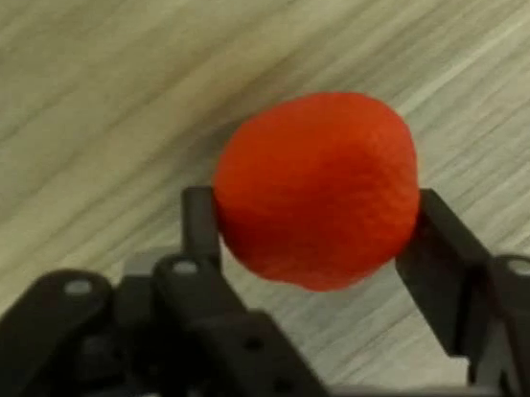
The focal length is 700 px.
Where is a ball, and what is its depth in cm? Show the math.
Pixel: (318, 163)
Edge pixels: (217, 207), (417, 177)
Apparent span = √((417 - 217)² + (207 - 177)²) = 202 px
True span ≈ 4.4 cm
Distance from the camera = focal length × true span / apparent span = 700 × 4.4 / 202 = 15.2 cm
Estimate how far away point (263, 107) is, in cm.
18.6
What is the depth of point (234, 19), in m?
0.177
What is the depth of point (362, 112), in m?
0.153
